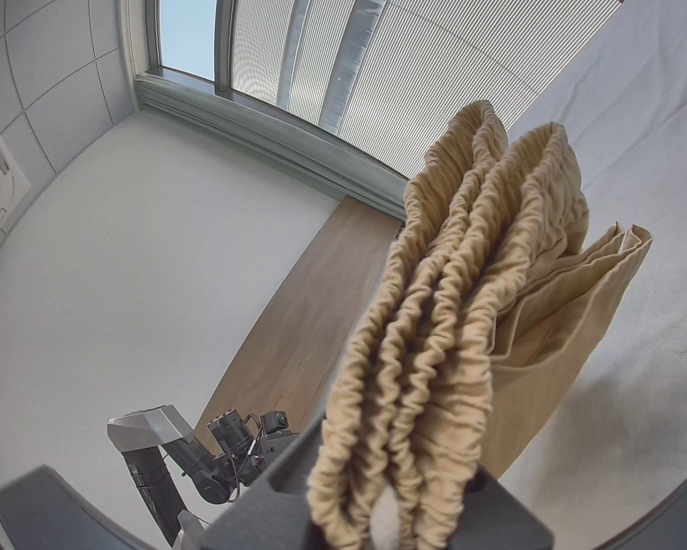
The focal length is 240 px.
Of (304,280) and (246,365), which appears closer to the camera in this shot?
(246,365)

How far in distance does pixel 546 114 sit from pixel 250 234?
1.38 m

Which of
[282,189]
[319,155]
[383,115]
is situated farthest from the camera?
[282,189]

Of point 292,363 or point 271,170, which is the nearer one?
point 292,363

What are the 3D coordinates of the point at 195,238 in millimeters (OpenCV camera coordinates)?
(-799, -196, 1194)

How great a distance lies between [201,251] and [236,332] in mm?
470

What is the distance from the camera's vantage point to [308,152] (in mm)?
1276

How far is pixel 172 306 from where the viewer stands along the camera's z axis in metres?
1.02

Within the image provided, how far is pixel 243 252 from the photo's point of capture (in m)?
1.22

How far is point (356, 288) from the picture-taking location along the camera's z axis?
1.20 m

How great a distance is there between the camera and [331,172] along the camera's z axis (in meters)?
1.33

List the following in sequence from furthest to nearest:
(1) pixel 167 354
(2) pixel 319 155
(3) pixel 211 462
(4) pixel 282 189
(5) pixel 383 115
1. (4) pixel 282 189
2. (2) pixel 319 155
3. (5) pixel 383 115
4. (1) pixel 167 354
5. (3) pixel 211 462

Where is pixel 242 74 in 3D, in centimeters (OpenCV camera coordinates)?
(-68.0, -126.6, 122.7)

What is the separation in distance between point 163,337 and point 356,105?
4.828ft

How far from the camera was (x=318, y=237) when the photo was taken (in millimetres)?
1288

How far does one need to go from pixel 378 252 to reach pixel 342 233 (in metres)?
0.23

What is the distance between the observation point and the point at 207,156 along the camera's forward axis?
1436mm

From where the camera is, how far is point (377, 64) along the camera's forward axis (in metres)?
0.90

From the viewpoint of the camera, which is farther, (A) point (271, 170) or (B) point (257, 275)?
(A) point (271, 170)

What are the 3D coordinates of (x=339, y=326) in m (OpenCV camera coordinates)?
(-0.019, 0.234, 1.094)

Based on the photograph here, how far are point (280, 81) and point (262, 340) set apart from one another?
141.4cm

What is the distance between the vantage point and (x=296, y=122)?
132.1cm

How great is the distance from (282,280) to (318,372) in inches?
19.02
